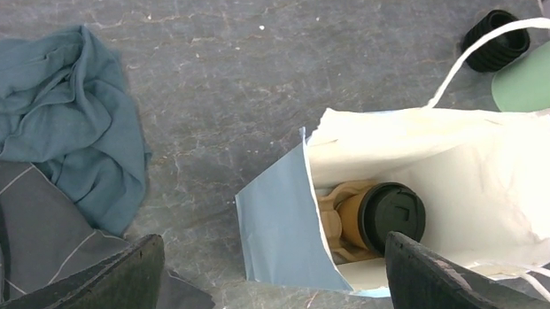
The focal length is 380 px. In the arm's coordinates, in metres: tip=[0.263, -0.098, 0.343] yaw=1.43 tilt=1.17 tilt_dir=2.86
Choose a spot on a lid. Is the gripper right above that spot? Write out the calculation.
Lid: at (392, 210)
Where the gripper would land: (188, 279)
Gap right in the picture ≈ 0.211 m
Gap up in the picture ≈ 0.071 m
Picture right, in the arm's axes = (cos(yaw), sin(yaw)) = (cos(1.43), sin(1.43)) = (0.140, 0.990)
Picture up, in the arm's axes = (-sin(yaw), cos(yaw)) = (-0.990, 0.140)
Move = gap right × picture right + gap up × picture up = 0.211 × (0.140, 0.990) + 0.071 × (-0.990, 0.140) = (-0.041, 0.219) m
Target = tip + move = (0.263, -0.098) + (-0.041, 0.219) = (0.222, 0.121) m
Distance to move = √((-0.041)² + 0.219²) = 0.223 m
Lined up (within 0.02 m)? 0.223 ≥ 0.02, so no
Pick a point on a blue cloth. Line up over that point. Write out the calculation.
Blue cloth: at (33, 95)
Where the gripper would land: (188, 279)
Gap right in the picture ≈ -0.163 m
Gap up in the picture ≈ 0.168 m
Picture right, in the arm's axes = (cos(yaw), sin(yaw)) = (cos(1.43), sin(1.43)) = (0.140, 0.990)
Picture up, in the arm's axes = (-sin(yaw), cos(yaw)) = (-0.990, 0.140)
Move = gap right × picture right + gap up × picture up = -0.163 × (0.140, 0.990) + 0.168 × (-0.990, 0.140) = (-0.189, -0.138) m
Target = tip + move = (0.263, -0.098) + (-0.189, -0.138) = (0.074, -0.236) m
Distance to move = √((-0.189)² + (-0.138)²) = 0.234 m
Already lined up (within 0.02 m)? 0.234 ≥ 0.02, so no
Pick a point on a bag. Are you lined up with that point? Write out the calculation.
Bag: at (479, 160)
Where the gripper would land: (188, 279)
Gap right in the picture ≈ 0.259 m
Gap up in the picture ≈ 0.106 m
Picture right, in the arm's axes = (cos(yaw), sin(yaw)) = (cos(1.43), sin(1.43)) = (0.140, 0.990)
Picture up, in the arm's axes = (-sin(yaw), cos(yaw)) = (-0.990, 0.140)
Move = gap right × picture right + gap up × picture up = 0.259 × (0.140, 0.990) + 0.106 × (-0.990, 0.140) = (-0.069, 0.271) m
Target = tip + move = (0.263, -0.098) + (-0.069, 0.271) = (0.194, 0.173) m
Distance to move = √((-0.069)² + 0.271²) = 0.280 m
Lined up (within 0.02 m)? 0.280 ≥ 0.02, so no
